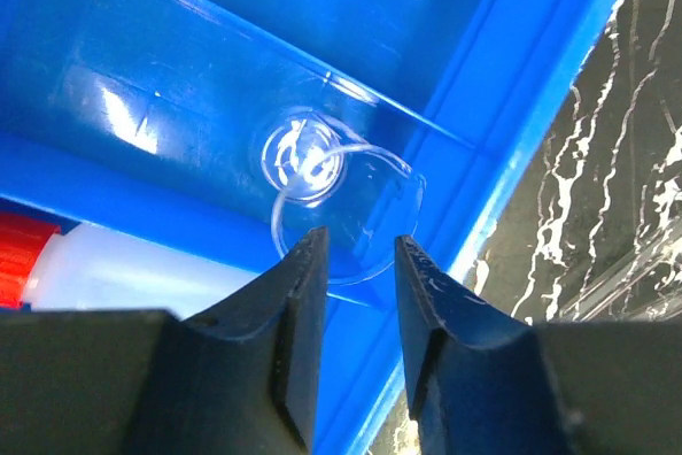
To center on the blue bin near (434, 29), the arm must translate right.
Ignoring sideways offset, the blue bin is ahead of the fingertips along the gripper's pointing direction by 13 cm.
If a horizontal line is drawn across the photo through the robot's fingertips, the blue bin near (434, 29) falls above it.
